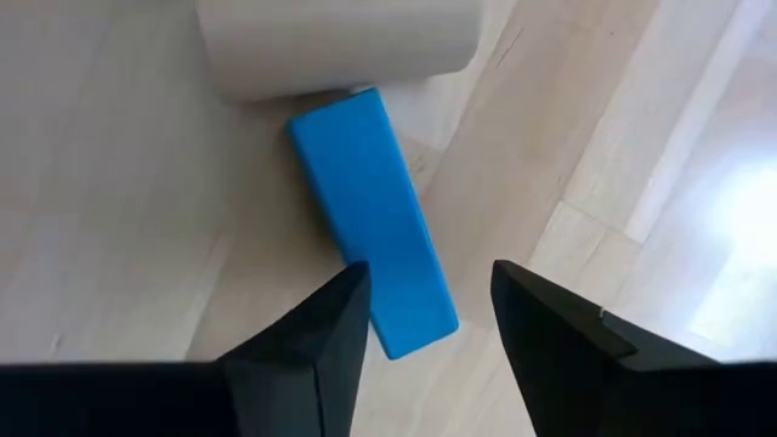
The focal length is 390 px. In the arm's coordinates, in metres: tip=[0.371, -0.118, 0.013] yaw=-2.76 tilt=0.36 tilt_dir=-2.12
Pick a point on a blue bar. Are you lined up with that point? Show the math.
Blue bar: pixel (369, 219)
Spot straight below the gripper: (424, 285)
Offset right in the picture ~ -0.016 m
Offset up in the picture ~ 0.019 m
Picture right, in the arm's axes = (cos(yaw), sin(yaw)) = (cos(-2.76), sin(-2.76)) = (-0.928, -0.372)
Picture up, in the arm's axes = (-sin(yaw), cos(yaw)) = (0.372, -0.928)
Move = offset right * picture right + offset up * picture up = -0.016 * (-0.928, -0.372) + 0.019 * (0.372, -0.928) = (0.022, -0.012) m
Target = tip + move = (0.371, -0.118) + (0.022, -0.012) = (0.393, -0.130) m
Distance to move = sqrt(0.022**2 + (-0.012)**2) = 0.025 m
Lined up (within 0.02 m)? 0.025 >= 0.02, so no
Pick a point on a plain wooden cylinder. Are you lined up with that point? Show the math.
Plain wooden cylinder: pixel (340, 44)
Spot straight below the gripper: (424, 285)
Offset right in the picture ~ -0.025 m
Offset up in the picture ~ 0.059 m
Picture right, in the arm's axes = (cos(yaw), sin(yaw)) = (cos(-2.76), sin(-2.76)) = (-0.928, -0.372)
Picture up, in the arm's axes = (-sin(yaw), cos(yaw)) = (0.372, -0.928)
Move = offset right * picture right + offset up * picture up = -0.025 * (-0.928, -0.372) + 0.059 * (0.372, -0.928) = (0.045, -0.045) m
Target = tip + move = (0.371, -0.118) + (0.045, -0.045) = (0.416, -0.163) m
Distance to move = sqrt(0.045**2 + (-0.045)**2) = 0.064 m
Lined up (within 0.02 m)? 0.064 >= 0.02, so no
